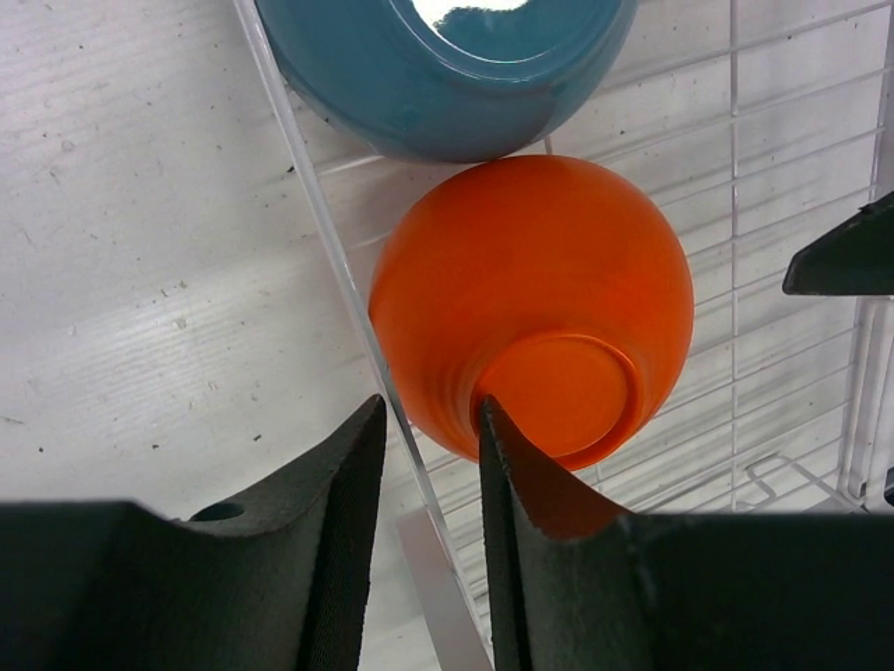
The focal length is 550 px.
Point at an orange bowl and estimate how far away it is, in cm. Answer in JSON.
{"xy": [532, 285], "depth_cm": 14.4}
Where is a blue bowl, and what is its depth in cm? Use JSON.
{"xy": [436, 80], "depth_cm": 13.1}
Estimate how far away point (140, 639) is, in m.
0.039
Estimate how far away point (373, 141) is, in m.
0.153
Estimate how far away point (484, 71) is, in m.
0.132
